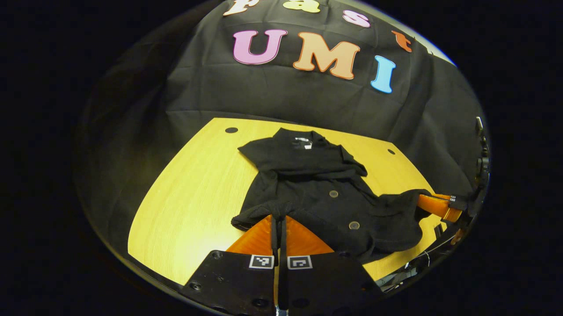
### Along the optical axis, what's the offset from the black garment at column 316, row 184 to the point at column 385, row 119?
About 34.2 cm.

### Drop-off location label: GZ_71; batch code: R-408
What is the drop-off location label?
The drop-off location label is GZ_71.

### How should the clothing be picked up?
Pinch a fabric edge and lift gently.

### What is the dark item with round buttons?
A black garment

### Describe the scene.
A piece of clothing lies on a light wooden table, with gripper fingers in the foreground. Behind the table hangs a dark cloth with colorful letters on it. The view is through a round, wide-angle lens.

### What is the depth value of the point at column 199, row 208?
The point at column 199, row 208 sits about 21.8 cm away.

